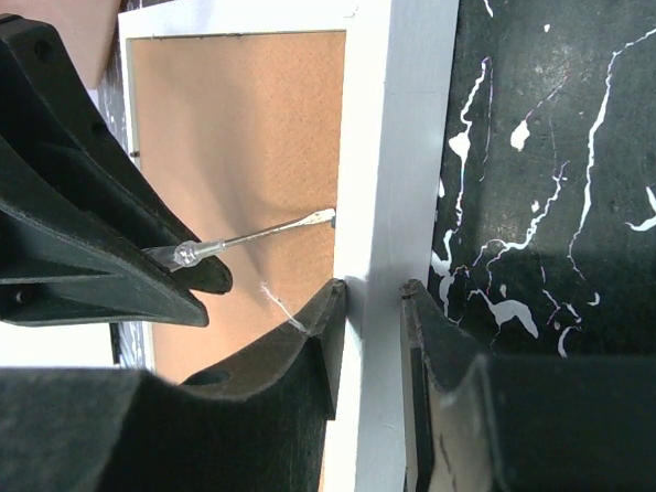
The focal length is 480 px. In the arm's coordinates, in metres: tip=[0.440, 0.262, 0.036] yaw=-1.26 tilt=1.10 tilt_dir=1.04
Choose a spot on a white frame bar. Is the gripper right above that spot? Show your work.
White frame bar: pixel (387, 1)
Going straight down, the gripper lands at: (371, 288)
Error right in the image ~ 0.013 m
Error up in the image ~ 0.081 m
Image right, in the arm's axes = (cos(yaw), sin(yaw)) = (cos(-1.26), sin(-1.26)) = (0.306, -0.952)
Image up, in the arm's axes = (-sin(yaw), cos(yaw)) = (0.952, 0.306)
Move = error right * image right + error up * image up = 0.013 * (0.306, -0.952) + 0.081 * (0.952, 0.306) = (0.081, 0.012) m
Target = tip + move = (0.440, 0.262) + (0.081, 0.012) = (0.521, 0.274) m
Distance to move = sqrt(0.081**2 + 0.012**2) = 0.082 m
Lined up (within 0.02 m)? 0.082 >= 0.02, so no
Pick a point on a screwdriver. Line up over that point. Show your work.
Screwdriver: pixel (176, 257)
Going straight down, the gripper lands at: (371, 288)
Error right in the image ~ -0.084 m
Error up in the image ~ 0.002 m
Image right, in the arm's axes = (cos(yaw), sin(yaw)) = (cos(-1.26), sin(-1.26)) = (0.306, -0.952)
Image up, in the arm's axes = (-sin(yaw), cos(yaw)) = (0.952, 0.306)
Move = error right * image right + error up * image up = -0.084 * (0.306, -0.952) + 0.002 * (0.952, 0.306) = (-0.024, 0.081) m
Target = tip + move = (0.440, 0.262) + (-0.024, 0.081) = (0.416, 0.343) m
Distance to move = sqrt((-0.024)**2 + 0.081**2) = 0.084 m
Already lined up (within 0.02 m)? 0.084 >= 0.02, so no
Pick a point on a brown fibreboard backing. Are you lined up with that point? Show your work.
Brown fibreboard backing: pixel (235, 94)
Going straight down, the gripper lands at: (371, 288)
Error right in the image ~ -0.109 m
Error up in the image ~ 0.071 m
Image right, in the arm's axes = (cos(yaw), sin(yaw)) = (cos(-1.26), sin(-1.26)) = (0.306, -0.952)
Image up, in the arm's axes = (-sin(yaw), cos(yaw)) = (0.952, 0.306)
Move = error right * image right + error up * image up = -0.109 * (0.306, -0.952) + 0.071 * (0.952, 0.306) = (0.034, 0.125) m
Target = tip + move = (0.440, 0.262) + (0.034, 0.125) = (0.474, 0.387) m
Distance to move = sqrt(0.034**2 + 0.125**2) = 0.130 m
Lined up (within 0.02 m)? 0.130 >= 0.02, so no
